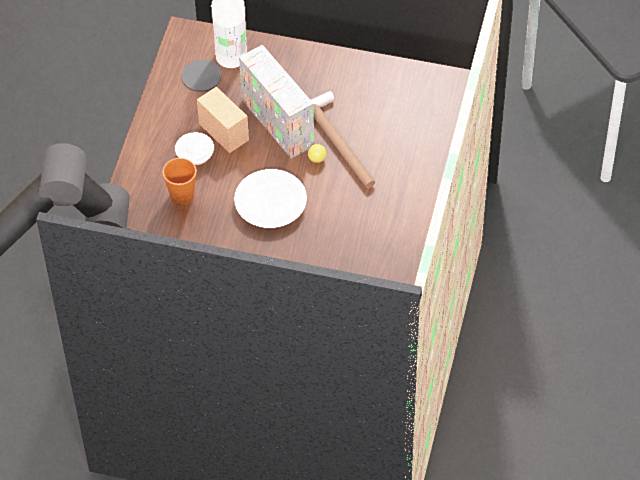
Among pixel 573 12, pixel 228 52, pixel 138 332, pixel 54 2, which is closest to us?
pixel 138 332

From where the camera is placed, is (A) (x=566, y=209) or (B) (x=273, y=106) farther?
(A) (x=566, y=209)

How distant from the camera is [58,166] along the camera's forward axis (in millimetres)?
4613

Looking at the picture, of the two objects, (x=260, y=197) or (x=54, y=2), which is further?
(x=54, y=2)

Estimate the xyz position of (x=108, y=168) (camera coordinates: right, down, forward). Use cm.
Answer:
(-58.1, -19.6, 594.3)

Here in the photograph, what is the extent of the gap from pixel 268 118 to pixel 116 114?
1104 millimetres

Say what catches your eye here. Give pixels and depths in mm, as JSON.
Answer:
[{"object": "box", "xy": [277, 101], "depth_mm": 4934}]

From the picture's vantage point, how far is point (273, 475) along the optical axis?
5.19m

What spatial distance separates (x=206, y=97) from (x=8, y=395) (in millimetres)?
1034

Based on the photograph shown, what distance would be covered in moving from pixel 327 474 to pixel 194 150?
82.6cm

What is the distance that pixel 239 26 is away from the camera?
5090 mm

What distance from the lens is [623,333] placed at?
561.6 cm

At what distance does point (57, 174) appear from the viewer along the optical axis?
15.096 ft

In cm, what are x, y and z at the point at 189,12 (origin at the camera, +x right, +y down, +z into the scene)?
(-37.7, -65.8, 625.9)

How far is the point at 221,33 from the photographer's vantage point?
5102 millimetres

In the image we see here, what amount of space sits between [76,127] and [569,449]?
1662mm

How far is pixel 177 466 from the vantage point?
526.8 cm

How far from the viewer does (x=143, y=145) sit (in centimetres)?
507.1
